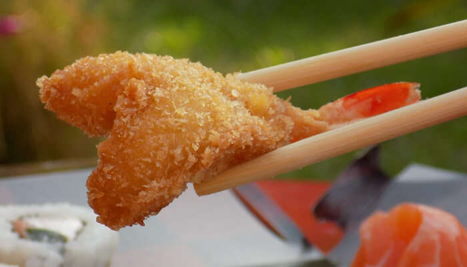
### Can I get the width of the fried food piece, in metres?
0.039

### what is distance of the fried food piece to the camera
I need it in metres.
0.217

